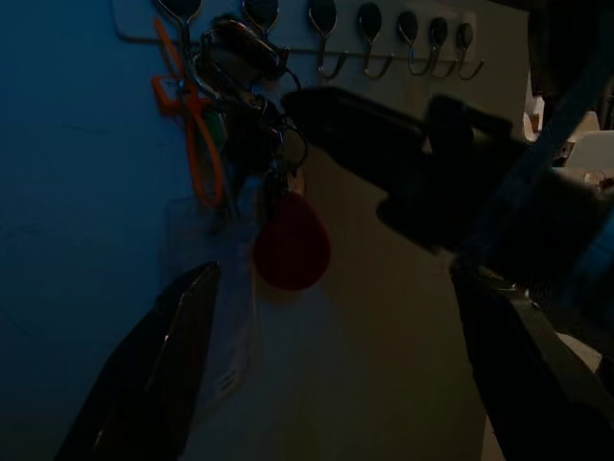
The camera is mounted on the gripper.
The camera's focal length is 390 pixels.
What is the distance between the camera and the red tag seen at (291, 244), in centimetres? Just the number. 18.7
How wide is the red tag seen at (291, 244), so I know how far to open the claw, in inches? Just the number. 1.5
